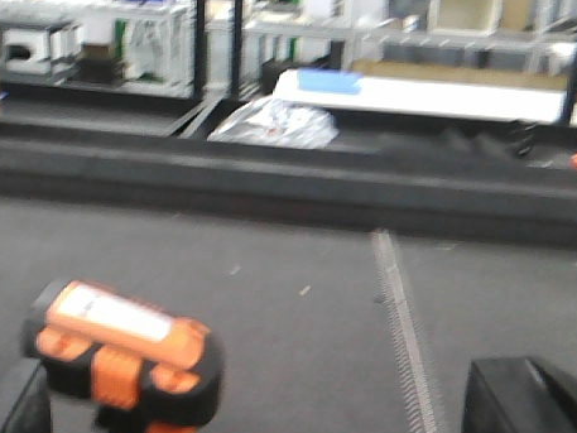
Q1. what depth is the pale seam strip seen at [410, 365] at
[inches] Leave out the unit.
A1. 24.6

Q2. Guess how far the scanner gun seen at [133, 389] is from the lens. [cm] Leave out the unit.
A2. 30.1

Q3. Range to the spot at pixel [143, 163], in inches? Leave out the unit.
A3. 37.7

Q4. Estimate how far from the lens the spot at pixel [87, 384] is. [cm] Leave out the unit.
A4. 30.1

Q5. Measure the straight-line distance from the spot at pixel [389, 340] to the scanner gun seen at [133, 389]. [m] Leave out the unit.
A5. 0.411

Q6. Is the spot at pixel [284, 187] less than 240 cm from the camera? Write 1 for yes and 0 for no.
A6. 1

